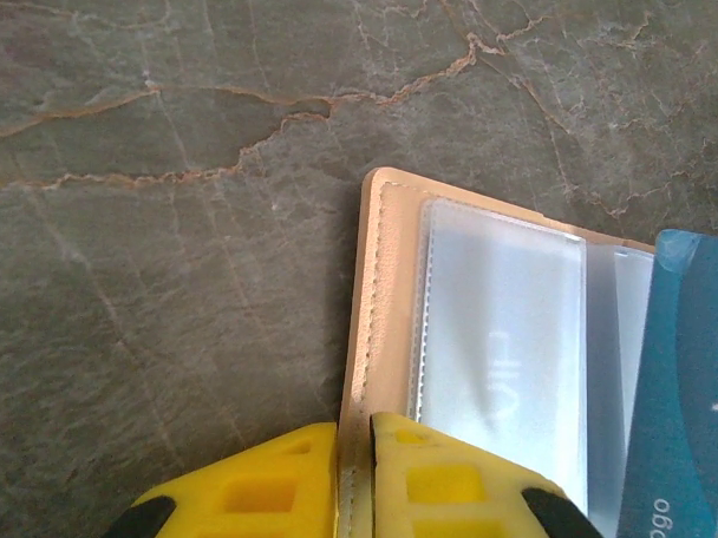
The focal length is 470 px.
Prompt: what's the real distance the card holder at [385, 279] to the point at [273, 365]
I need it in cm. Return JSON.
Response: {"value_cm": 3.0}

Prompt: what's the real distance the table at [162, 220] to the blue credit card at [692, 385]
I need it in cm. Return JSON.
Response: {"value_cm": 12.2}

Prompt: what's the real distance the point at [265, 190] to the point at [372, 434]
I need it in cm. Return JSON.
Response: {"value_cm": 5.1}

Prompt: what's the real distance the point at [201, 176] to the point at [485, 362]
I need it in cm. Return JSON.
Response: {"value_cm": 7.5}

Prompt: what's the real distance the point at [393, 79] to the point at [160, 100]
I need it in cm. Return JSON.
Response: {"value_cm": 5.6}

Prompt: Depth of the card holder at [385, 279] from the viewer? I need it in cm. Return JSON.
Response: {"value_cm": 10.2}

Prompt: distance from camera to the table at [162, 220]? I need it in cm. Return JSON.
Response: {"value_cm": 8.3}

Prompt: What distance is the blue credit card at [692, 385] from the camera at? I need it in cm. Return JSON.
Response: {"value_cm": 10.9}

